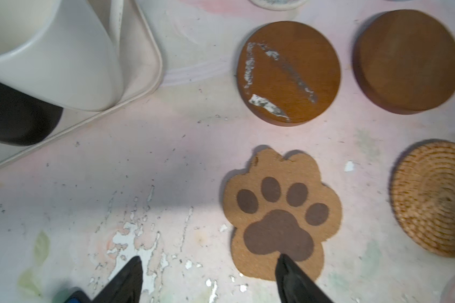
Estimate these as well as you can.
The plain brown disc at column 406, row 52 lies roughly 0.287 metres from the fingertips.
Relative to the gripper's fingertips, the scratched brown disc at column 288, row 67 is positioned 0.088 metres to the right, 0.080 metres up and 0.152 metres forward.
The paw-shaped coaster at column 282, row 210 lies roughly 0.115 metres from the fingertips.
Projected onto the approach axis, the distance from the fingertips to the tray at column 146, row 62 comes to 0.163 metres.
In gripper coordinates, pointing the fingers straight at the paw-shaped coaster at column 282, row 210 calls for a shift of 0.075 metres to the right and 0.038 metres down.
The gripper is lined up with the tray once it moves 0.067 metres to the left and 0.085 metres up.
